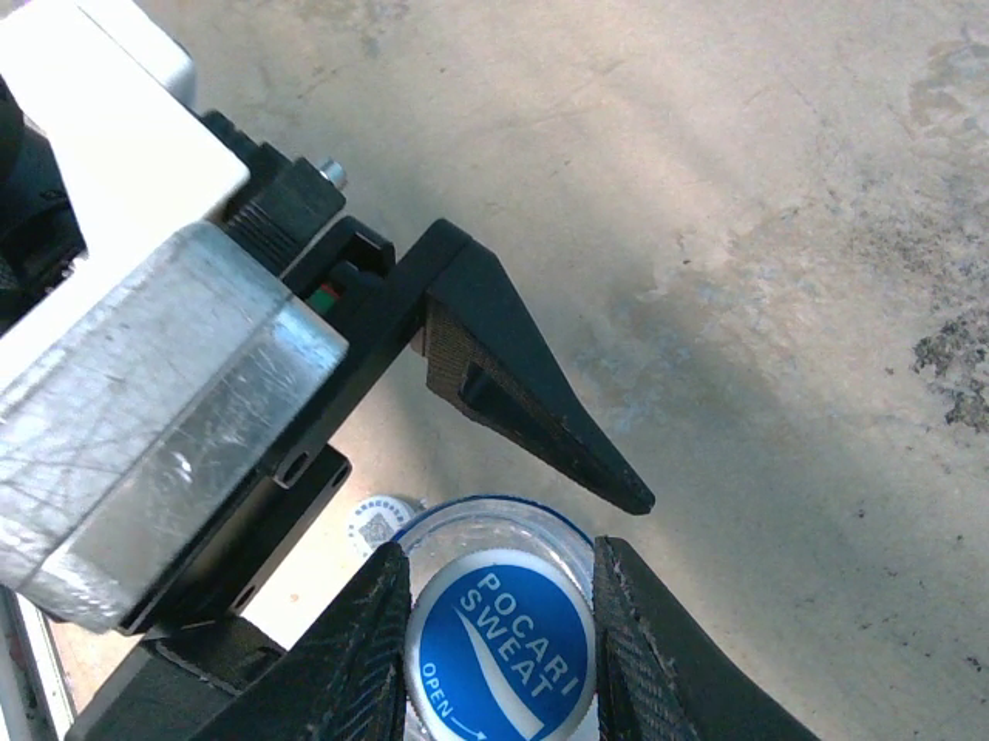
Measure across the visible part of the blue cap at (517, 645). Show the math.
Actual span ≈ 2.7 cm
Endpoints: (407, 645), (592, 645)
Span in pixels = 592 − 407 = 185 px
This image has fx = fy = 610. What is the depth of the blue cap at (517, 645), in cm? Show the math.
Distance from the camera = focal length × actual span ÷ span in pixels = 610 × 2.7 ÷ 185 = 8.9 cm
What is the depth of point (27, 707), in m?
0.252
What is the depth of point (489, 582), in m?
0.089
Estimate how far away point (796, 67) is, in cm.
31.9
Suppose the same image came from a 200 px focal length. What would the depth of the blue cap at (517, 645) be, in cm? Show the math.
Distance from the camera = focal length × actual span ÷ span in pixels = 200 × 2.7 ÷ 185 = 2.9 cm
